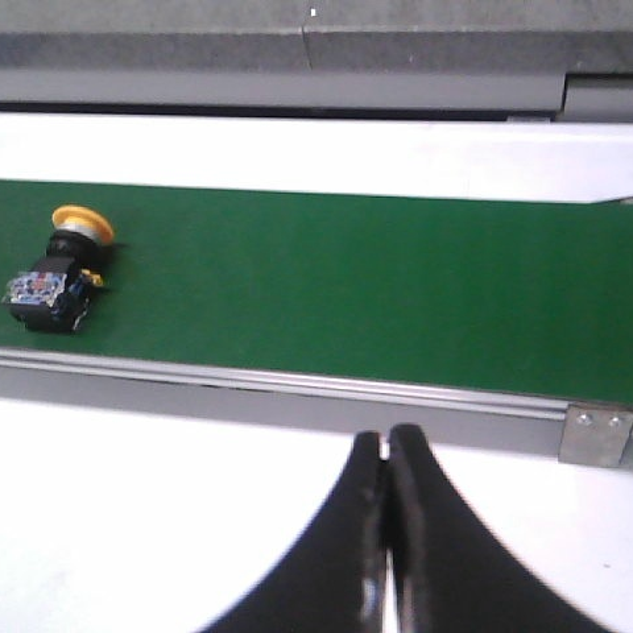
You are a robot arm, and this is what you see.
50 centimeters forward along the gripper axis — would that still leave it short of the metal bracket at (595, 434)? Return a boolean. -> false
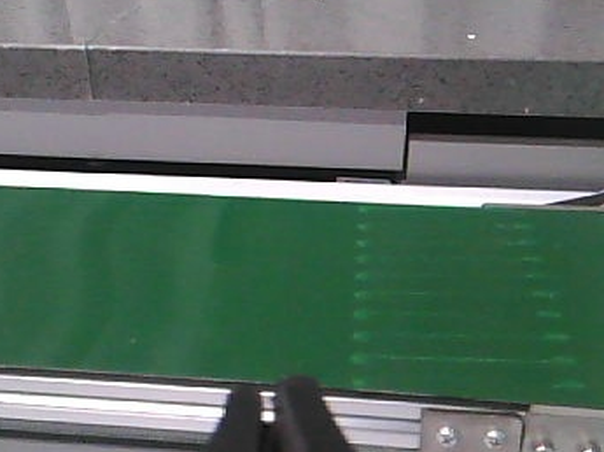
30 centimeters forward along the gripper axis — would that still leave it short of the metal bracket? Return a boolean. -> false
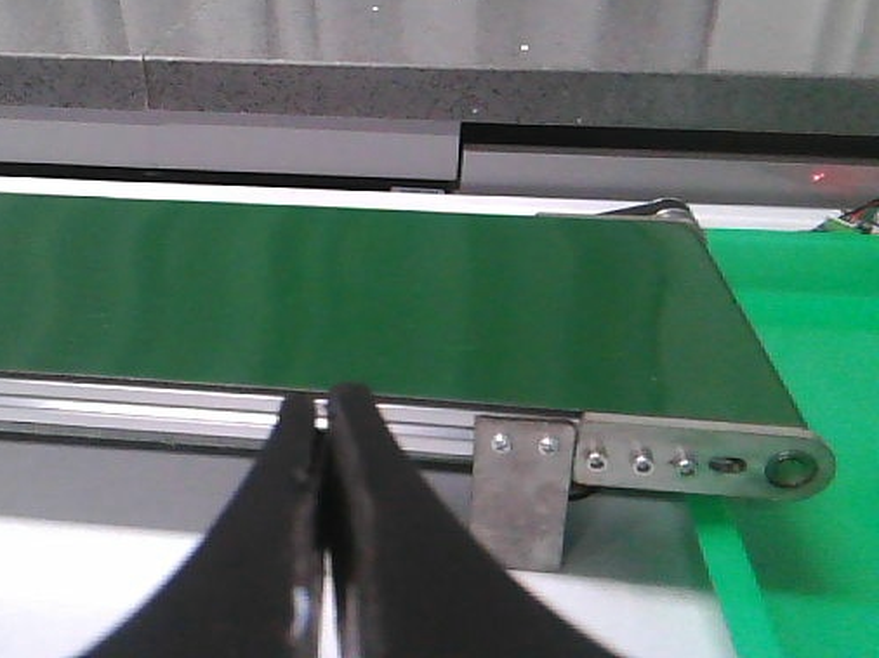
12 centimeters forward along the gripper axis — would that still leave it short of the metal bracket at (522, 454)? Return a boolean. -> true
